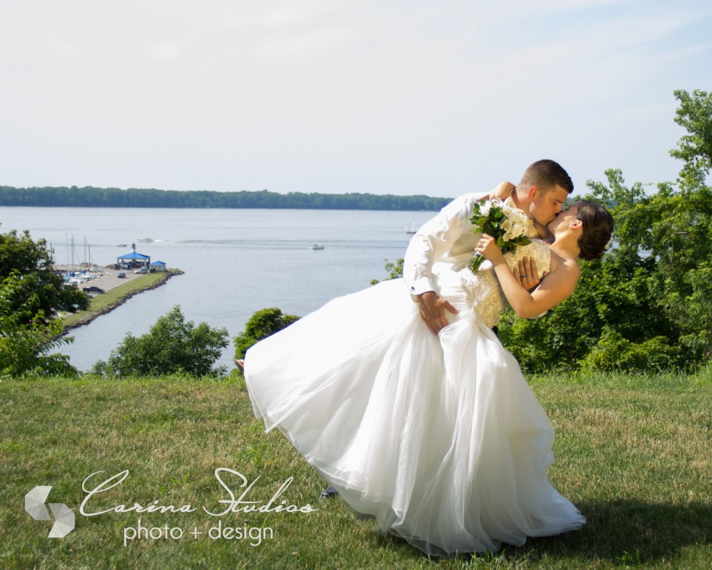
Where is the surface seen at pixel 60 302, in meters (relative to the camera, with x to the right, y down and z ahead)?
(-19.64, 1.15, 49.12)

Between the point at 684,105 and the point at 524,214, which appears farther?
the point at 684,105

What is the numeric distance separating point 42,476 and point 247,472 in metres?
1.59

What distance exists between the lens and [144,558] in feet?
14.4

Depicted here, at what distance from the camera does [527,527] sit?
4.56 meters

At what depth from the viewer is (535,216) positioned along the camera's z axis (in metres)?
4.75

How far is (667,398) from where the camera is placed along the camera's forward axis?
9.02 meters

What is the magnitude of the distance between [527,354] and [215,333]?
31.2 meters

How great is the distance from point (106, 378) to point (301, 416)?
8299 mm

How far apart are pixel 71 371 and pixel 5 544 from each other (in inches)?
346

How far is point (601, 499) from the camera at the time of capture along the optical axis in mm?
5570

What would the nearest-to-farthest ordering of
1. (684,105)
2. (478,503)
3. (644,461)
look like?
(478,503), (644,461), (684,105)

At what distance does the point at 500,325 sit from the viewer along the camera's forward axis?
1262 inches

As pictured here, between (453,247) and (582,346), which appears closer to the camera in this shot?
(453,247)

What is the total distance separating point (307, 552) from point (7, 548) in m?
1.80

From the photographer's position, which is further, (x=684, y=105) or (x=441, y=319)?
(x=684, y=105)

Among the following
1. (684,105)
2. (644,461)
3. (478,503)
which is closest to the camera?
(478,503)

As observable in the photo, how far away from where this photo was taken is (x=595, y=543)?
4.71m

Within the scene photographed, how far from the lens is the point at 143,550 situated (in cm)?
452

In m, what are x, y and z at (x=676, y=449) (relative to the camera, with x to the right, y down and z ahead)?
(2.95, 1.51, 6.81)

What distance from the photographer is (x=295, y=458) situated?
6449mm

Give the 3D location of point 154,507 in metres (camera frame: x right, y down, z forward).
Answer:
(-1.42, 1.56, 5.20)

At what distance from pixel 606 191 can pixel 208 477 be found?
33.9m
